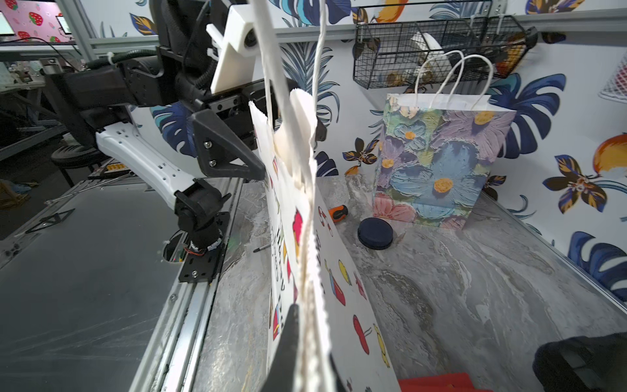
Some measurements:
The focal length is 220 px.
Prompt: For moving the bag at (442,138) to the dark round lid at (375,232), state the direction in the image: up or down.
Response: Down.

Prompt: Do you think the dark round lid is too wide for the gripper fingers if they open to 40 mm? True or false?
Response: True.

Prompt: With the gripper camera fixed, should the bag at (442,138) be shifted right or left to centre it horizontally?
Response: Left.

